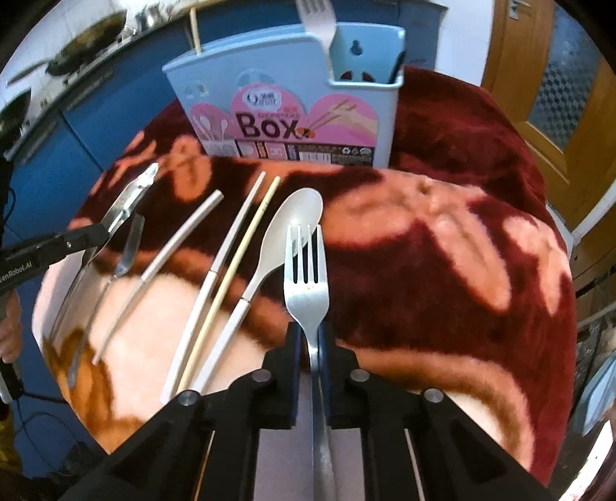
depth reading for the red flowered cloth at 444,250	13 cm
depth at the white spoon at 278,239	14 cm
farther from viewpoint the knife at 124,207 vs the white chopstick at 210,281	the knife
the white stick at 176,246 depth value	16 cm
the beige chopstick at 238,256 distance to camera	14 cm
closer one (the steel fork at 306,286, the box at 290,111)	the steel fork
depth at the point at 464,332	11 cm
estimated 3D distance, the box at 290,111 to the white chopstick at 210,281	13 cm
